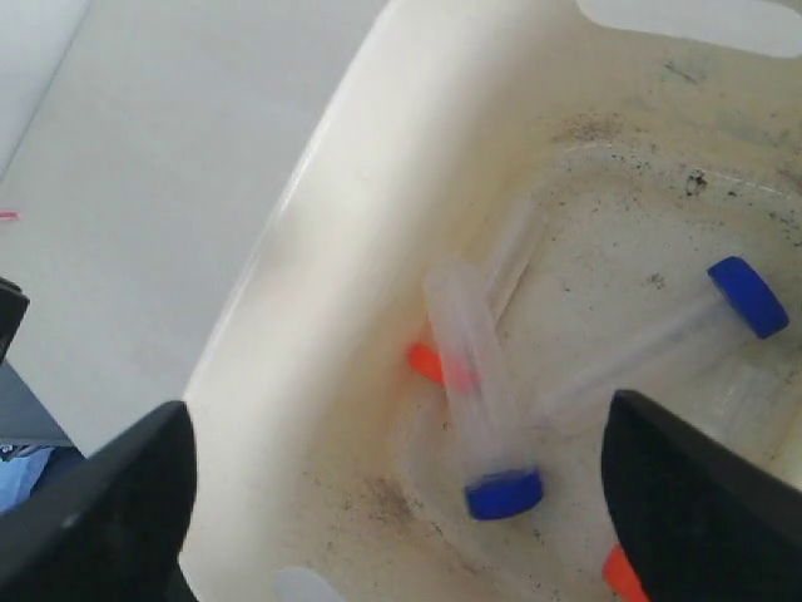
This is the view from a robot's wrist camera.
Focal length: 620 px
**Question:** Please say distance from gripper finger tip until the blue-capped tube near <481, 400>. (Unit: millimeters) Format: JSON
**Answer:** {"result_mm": 197}

